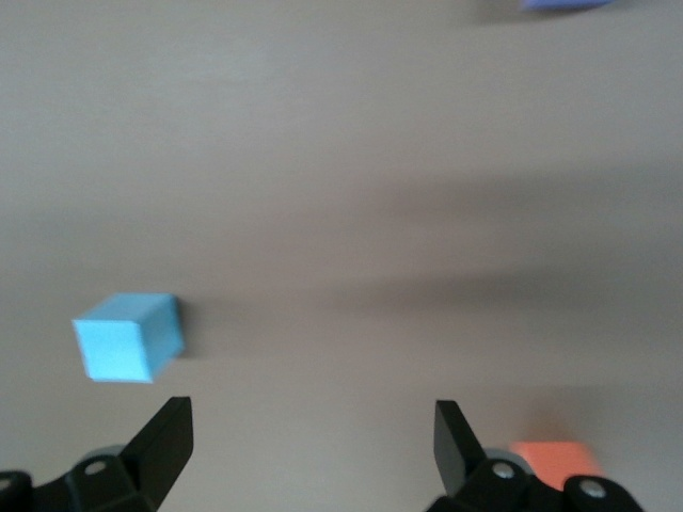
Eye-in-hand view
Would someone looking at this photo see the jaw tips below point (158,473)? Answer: Nope.
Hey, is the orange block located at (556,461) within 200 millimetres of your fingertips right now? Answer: Nope.
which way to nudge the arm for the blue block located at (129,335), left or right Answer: Looks like left.
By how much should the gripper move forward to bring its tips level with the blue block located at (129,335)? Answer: Around 7.4 inches forward.
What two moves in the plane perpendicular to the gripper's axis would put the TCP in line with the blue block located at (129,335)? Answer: You'd move 6.8 inches left and 1.1 inches down.
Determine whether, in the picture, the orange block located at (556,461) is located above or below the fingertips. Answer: The orange block located at (556,461) appears below the fingertips in the picture.
